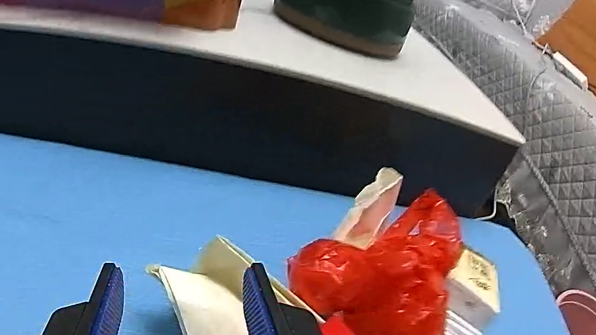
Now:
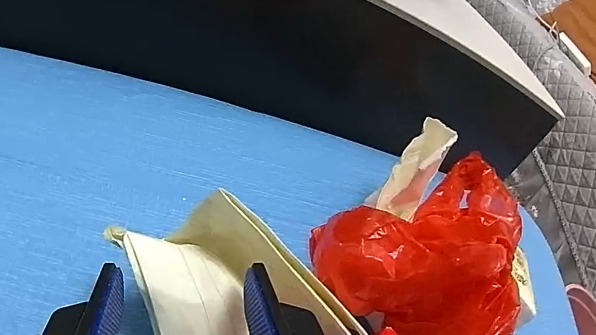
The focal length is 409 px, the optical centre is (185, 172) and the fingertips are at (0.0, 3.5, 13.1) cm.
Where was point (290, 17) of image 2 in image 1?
[271, 107]
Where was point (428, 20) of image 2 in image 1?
[383, 91]
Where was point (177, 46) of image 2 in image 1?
[185, 135]
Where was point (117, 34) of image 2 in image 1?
[138, 128]
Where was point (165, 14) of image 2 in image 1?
[174, 112]
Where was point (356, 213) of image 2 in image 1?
[317, 247]
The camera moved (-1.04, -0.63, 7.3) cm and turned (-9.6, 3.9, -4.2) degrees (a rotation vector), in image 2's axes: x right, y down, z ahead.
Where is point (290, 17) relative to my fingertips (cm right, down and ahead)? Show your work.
In image 1: (271, 107)
Lens distortion: too large to triangulate
Depth by eye ≈ 20.6 cm
Right of the camera ≈ 5.7 cm
Down from the camera ≈ -8.4 cm
Offset = (right, down, depth) - fingertips = (5.7, -8.4, 20.6) - (0.0, 3.5, 13.1) = (5.7, -11.9, 7.5) cm
Between the fingers? no
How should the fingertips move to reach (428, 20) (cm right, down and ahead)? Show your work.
In image 1: (383, 91)
Lens distortion: too large to triangulate
Depth by eye ≈ 20.0 cm
Right of the camera ≈ 14.5 cm
Down from the camera ≈ -9.0 cm
Offset = (right, down, depth) - fingertips = (14.5, -9.0, 20.0) - (0.0, 3.5, 13.1) = (14.5, -12.5, 6.9) cm
Between the fingers? no
